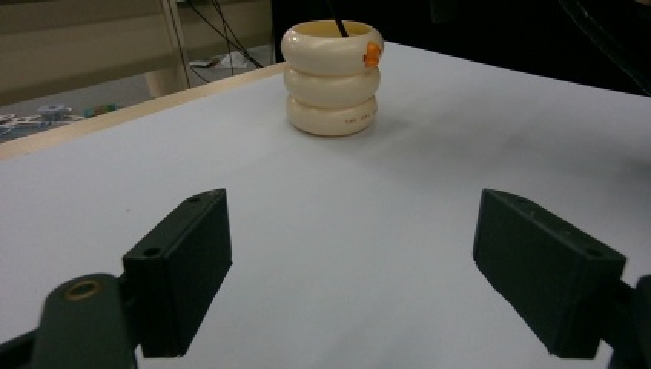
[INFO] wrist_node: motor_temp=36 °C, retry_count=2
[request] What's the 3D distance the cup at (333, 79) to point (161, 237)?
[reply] 0.272 metres.
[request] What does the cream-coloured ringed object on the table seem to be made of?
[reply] Glazed ceramic, by the look of it
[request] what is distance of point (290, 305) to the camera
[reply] 0.199 metres.
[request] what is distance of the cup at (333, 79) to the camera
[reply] 0.316 metres.
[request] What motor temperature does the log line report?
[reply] The log line reports a motor temperature of 36 °C.
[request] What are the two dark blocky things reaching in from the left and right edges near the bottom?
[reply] They are the jaws of the gripper that the camera is mounted on.
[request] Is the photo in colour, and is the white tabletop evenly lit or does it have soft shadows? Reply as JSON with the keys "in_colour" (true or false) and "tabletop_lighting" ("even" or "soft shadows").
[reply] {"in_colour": true, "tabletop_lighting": "soft shadows"}
